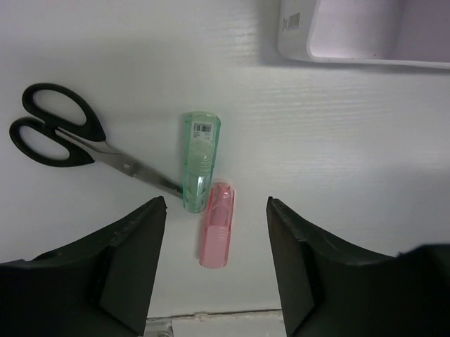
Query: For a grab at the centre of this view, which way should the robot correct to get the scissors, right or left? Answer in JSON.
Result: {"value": "left"}
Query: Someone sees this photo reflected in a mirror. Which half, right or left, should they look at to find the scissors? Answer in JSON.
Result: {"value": "right"}
